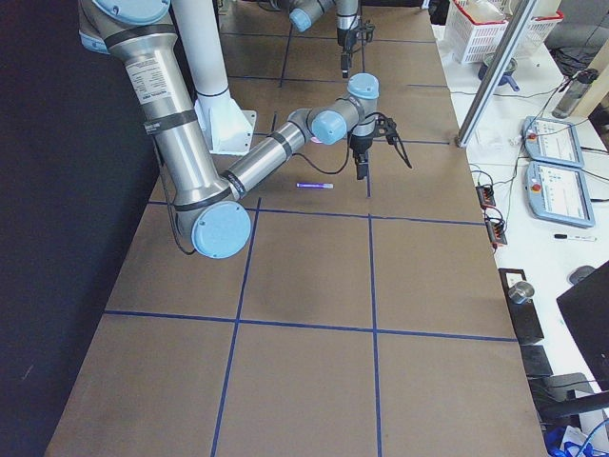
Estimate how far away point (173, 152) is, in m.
0.631
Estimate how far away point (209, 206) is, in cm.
65.6
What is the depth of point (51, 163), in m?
0.888
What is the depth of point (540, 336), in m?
1.050
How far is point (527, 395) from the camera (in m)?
0.913
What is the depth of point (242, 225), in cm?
69.3
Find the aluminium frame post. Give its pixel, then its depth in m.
(494, 30), 1.795 m
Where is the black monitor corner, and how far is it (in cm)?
(585, 305), 90.2 cm
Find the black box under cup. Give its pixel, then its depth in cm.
(525, 318), 106.6 cm
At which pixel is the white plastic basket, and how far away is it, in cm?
(541, 20), 180.6 cm
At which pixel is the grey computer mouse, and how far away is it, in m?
(581, 272), 1.189 m
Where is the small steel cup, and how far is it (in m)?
(520, 291), 1.087 m
